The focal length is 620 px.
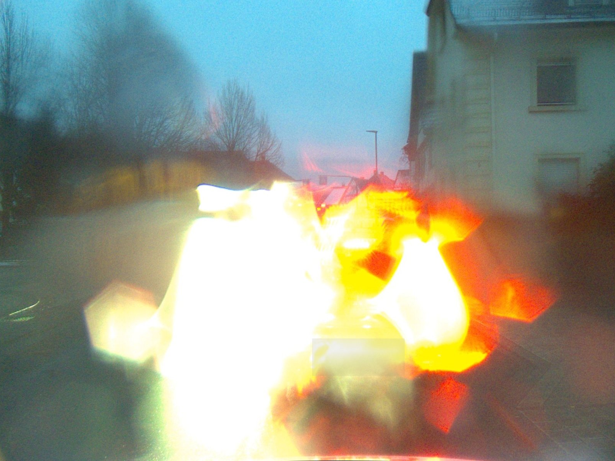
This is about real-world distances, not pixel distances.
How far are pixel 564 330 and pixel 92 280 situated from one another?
1291 centimetres

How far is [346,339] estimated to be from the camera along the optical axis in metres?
5.12

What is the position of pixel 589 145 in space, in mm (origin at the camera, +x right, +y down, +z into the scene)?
(7704, -2208, 16587)

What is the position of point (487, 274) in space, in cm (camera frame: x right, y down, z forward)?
(435, 103, 1487)

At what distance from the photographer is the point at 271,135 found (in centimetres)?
4785

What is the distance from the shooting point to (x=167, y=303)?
40.0ft

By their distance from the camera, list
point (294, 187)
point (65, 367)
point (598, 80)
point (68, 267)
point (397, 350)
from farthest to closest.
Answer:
point (294, 187)
point (68, 267)
point (598, 80)
point (65, 367)
point (397, 350)

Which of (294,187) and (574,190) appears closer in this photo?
(574,190)

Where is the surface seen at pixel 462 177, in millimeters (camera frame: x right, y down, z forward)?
(4563, -1494, 18083)

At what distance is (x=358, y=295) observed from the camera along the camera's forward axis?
17.1 ft

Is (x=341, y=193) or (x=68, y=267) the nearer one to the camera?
(x=68, y=267)

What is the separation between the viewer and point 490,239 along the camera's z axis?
1687cm

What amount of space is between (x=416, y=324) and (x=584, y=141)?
13623mm

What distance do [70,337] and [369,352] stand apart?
17.7 ft

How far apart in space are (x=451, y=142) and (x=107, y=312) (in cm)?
1284

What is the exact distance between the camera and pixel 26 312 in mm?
11274

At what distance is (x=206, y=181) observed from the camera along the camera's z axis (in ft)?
125

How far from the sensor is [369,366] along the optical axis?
5.06m

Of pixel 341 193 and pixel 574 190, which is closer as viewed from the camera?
pixel 574 190

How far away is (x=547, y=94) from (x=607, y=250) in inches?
183

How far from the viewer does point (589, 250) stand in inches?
586

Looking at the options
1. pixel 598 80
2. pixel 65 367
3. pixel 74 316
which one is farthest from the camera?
pixel 598 80

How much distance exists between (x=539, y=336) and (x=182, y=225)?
119 ft
